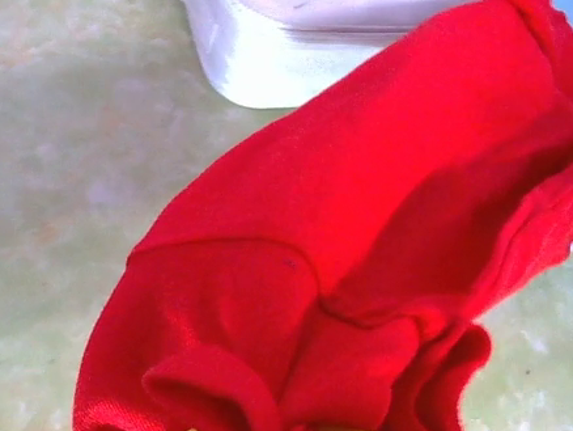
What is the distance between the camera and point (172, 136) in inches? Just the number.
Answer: 14.7
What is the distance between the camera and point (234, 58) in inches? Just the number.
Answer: 13.9
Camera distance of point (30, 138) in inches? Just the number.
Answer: 13.4
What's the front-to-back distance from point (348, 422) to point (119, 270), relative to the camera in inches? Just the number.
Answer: 9.9
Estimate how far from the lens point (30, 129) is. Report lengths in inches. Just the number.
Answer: 13.5
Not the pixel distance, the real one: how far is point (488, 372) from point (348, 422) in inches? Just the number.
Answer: 13.7
